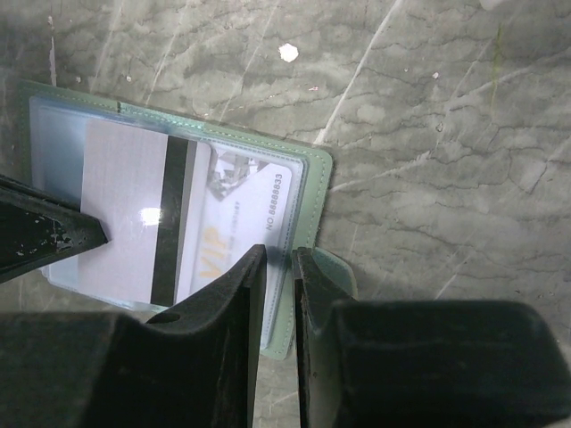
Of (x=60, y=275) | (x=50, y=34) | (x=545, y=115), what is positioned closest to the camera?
(x=545, y=115)

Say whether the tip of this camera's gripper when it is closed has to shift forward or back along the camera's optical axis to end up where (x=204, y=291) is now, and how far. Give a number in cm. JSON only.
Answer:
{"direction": "back", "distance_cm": 5.2}

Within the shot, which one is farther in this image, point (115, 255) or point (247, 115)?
point (115, 255)

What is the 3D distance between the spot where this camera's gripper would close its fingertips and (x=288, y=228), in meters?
0.010

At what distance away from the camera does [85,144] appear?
16.1cm

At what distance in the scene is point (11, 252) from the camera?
0.436 ft

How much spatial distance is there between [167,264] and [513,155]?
0.152 meters

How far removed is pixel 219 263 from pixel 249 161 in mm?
50

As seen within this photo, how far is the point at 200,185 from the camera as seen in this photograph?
155 millimetres

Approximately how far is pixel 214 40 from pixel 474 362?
14.7 centimetres

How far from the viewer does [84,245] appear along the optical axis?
157 mm

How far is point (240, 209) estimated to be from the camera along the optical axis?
153mm

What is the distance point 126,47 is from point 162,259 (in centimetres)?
9.7

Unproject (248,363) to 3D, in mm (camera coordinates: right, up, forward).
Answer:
(-12, -41, 95)

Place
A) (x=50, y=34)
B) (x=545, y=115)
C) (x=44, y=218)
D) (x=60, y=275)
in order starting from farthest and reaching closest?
1. (x=60, y=275)
2. (x=50, y=34)
3. (x=44, y=218)
4. (x=545, y=115)

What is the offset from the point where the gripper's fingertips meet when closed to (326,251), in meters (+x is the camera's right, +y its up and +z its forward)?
(0.018, 0.000, 0.003)

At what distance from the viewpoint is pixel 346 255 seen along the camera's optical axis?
0.495 feet

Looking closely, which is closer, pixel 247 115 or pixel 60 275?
pixel 247 115

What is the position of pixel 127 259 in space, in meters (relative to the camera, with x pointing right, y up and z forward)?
(-0.081, -0.023, 0.170)

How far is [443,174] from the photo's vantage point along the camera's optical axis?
0.431 feet

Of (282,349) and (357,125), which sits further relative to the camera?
(282,349)

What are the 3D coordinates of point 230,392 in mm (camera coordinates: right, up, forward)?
(-12, -36, 69)

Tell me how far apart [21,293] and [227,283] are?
19.2cm

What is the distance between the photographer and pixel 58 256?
0.480ft

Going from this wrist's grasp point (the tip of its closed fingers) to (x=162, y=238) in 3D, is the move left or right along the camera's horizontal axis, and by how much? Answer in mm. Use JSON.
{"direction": "left", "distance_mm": 58}

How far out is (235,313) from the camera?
81mm
